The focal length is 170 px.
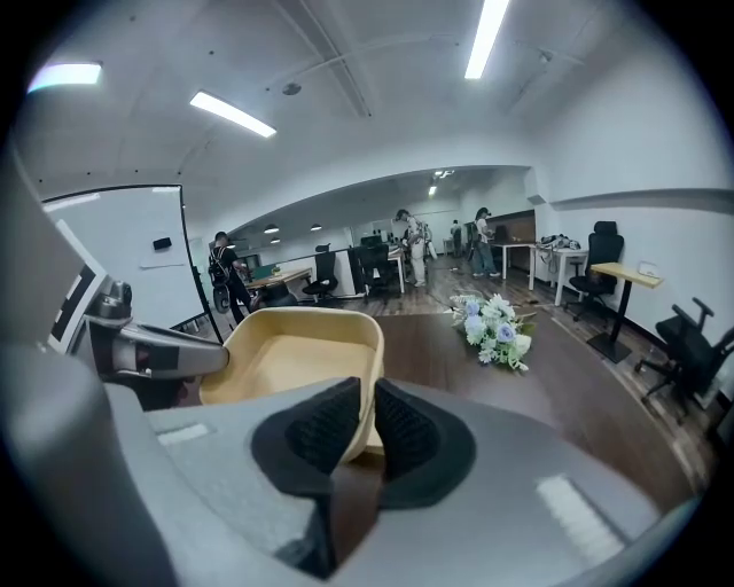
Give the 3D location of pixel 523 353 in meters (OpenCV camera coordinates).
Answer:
(0.329, 0.121, 0.284)

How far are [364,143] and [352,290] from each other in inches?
107.39

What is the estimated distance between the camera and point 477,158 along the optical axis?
209.2cm

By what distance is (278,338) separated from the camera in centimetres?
17.6

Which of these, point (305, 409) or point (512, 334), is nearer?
point (305, 409)

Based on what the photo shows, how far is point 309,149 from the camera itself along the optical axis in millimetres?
2642

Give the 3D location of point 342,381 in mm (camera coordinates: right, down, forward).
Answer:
(-15, 49, 95)

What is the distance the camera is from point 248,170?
298.2 centimetres

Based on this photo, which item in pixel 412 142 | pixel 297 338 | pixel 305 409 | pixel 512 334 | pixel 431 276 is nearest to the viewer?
pixel 305 409

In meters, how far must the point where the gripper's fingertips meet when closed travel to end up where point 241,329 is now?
0.134

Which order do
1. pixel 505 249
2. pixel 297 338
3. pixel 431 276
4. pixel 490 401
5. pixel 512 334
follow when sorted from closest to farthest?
1. pixel 297 338
2. pixel 490 401
3. pixel 512 334
4. pixel 505 249
5. pixel 431 276

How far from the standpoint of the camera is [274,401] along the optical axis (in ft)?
0.223

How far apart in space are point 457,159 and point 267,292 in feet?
10.809

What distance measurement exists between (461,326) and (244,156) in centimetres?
504.5

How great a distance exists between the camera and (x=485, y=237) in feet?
11.357

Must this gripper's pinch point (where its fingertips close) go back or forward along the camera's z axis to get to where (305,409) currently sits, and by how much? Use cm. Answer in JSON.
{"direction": "back", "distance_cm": 3.9}

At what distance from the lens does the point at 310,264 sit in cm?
338.2

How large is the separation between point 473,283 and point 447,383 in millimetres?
3491

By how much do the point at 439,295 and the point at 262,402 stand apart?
3.113 meters

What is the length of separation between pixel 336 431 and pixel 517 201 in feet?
15.823

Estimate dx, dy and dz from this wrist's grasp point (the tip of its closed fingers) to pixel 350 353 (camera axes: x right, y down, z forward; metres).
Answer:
(-0.009, -0.001, 0.045)

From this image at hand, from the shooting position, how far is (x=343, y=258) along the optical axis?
3.197 m

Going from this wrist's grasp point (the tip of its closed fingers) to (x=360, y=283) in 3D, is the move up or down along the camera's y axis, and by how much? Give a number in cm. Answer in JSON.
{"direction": "up", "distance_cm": 30.4}

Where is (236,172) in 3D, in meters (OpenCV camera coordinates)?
(-3.143, -2.979, 3.040)

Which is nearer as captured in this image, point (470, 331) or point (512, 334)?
point (512, 334)

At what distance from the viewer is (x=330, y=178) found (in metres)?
2.785

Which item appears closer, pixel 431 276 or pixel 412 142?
pixel 412 142
